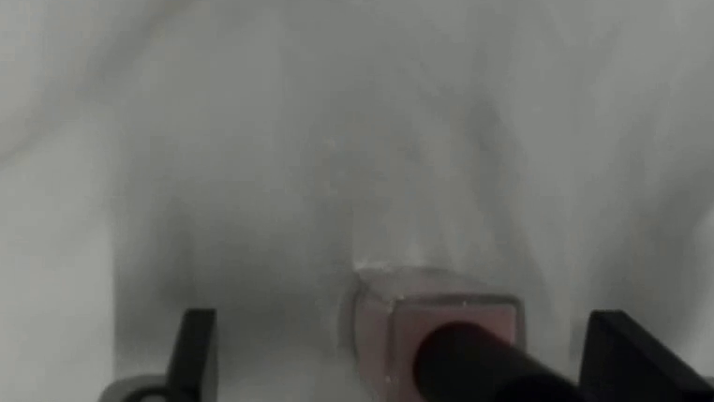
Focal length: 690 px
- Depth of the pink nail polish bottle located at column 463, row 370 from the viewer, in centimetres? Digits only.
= 13.2
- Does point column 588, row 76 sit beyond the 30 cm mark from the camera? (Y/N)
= N.
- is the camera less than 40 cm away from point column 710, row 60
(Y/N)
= Y.
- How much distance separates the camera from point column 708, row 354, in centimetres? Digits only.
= 19.2
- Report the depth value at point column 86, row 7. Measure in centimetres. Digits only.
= 15.0
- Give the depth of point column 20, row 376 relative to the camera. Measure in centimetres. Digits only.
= 16.1
